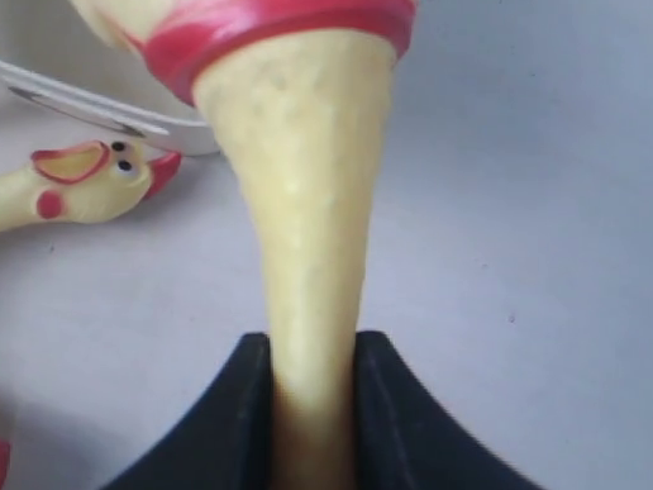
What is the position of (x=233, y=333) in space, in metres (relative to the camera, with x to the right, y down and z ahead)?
(-0.054, 0.051, 0.365)

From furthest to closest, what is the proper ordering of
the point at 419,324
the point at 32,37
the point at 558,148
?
the point at 558,148 → the point at 419,324 → the point at 32,37

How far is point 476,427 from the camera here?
0.401 m

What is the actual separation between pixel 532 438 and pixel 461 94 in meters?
0.225

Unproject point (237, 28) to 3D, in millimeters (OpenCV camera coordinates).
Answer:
(-13, -33, 92)

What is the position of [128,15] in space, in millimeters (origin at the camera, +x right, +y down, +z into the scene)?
(-31, -36, 96)

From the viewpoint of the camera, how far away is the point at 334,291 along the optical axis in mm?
103

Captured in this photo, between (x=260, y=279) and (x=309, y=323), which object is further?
(x=260, y=279)

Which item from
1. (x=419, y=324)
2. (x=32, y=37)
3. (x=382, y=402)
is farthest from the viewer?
(x=419, y=324)

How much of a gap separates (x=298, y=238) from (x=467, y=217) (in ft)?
1.042

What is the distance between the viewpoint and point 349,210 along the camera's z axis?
0.102 metres

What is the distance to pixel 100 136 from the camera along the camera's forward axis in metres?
0.344

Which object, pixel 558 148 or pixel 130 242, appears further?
pixel 558 148

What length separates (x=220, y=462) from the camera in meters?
0.075

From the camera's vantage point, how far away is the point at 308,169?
0.099 metres

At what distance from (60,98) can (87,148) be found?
0.064 m

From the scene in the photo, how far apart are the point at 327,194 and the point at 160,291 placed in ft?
0.899

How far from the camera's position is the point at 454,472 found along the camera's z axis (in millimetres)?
74

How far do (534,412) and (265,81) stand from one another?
0.370 meters

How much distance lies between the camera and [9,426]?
0.334 m

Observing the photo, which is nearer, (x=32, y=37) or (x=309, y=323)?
(x=309, y=323)

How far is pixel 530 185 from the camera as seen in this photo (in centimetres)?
41.5

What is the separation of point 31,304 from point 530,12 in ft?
1.189
